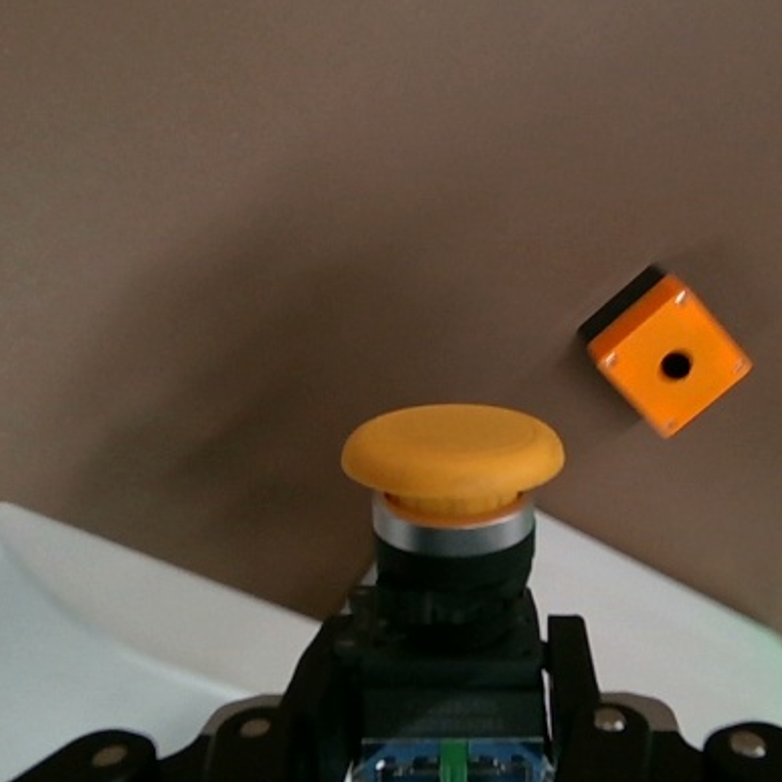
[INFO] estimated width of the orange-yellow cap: 3.8 centimeters
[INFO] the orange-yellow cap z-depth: 12.6 centimeters
